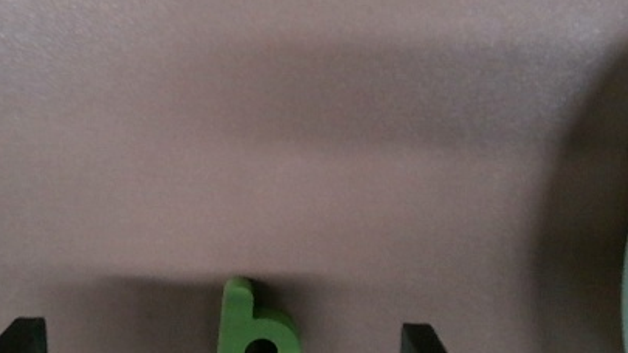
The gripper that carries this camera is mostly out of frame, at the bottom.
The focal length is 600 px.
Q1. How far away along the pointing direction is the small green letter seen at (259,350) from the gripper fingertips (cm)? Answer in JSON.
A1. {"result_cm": 1.6}

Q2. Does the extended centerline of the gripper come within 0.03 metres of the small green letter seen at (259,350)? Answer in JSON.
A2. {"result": true}

